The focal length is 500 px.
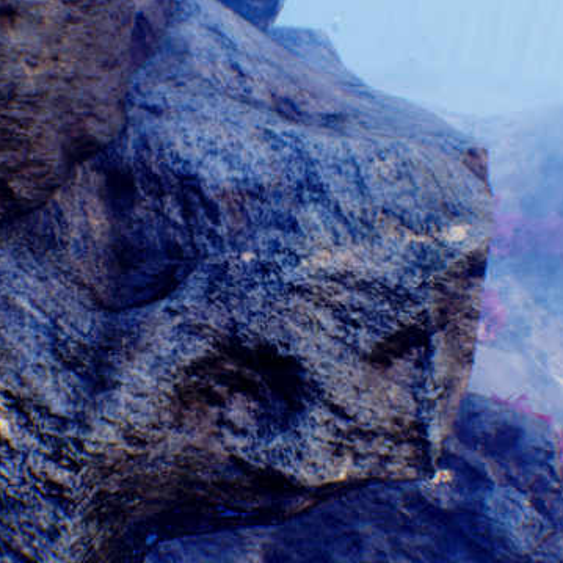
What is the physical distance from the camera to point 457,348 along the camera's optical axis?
2720 mm

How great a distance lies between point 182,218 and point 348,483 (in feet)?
5.09

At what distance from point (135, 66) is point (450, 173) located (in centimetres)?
241

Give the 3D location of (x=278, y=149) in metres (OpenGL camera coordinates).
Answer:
(-0.02, 0.70, -2.69)

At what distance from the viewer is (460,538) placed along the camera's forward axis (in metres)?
3.64

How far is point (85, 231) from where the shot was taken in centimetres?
246

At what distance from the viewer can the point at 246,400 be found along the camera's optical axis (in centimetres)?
221

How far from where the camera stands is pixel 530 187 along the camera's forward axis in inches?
432

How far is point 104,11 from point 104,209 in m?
0.96

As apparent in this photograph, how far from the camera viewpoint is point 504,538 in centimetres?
346

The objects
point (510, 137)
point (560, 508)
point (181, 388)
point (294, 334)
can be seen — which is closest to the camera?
point (181, 388)

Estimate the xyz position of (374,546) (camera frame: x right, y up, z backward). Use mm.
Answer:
(683, -1961, -3684)

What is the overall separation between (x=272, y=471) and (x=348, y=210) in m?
1.26

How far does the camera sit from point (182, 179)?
102 inches

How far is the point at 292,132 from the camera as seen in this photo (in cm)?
280

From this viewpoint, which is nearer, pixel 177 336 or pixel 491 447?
pixel 177 336

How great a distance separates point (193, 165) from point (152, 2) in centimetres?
185

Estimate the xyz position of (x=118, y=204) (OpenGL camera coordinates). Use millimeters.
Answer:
(-850, 399, -2622)

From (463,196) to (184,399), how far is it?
1.93 meters

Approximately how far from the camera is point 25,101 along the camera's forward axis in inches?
80.1

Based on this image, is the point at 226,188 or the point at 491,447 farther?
the point at 491,447

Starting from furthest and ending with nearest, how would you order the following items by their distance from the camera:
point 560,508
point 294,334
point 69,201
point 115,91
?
point 560,508
point 115,91
point 69,201
point 294,334

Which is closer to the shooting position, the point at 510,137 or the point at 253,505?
the point at 253,505
